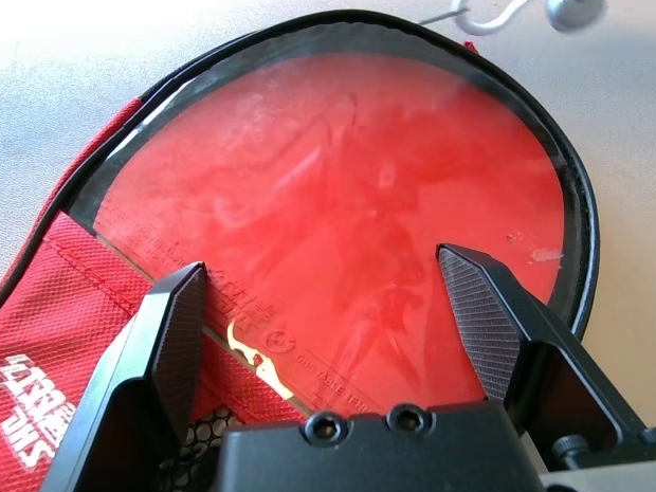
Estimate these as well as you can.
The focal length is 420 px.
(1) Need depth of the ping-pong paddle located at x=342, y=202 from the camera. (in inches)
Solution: The camera is 5.6 inches from the ping-pong paddle located at x=342, y=202.
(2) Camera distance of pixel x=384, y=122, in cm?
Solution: 15.8 centimeters.
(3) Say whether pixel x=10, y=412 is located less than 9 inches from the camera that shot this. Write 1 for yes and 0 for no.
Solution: 1
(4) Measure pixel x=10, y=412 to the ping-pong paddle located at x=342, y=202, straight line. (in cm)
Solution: About 11.2 centimeters apart.
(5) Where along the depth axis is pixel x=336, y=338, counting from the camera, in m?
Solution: Depth: 0.122 meters.
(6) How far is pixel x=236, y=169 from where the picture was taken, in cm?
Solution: Maybe 14.7 centimeters.
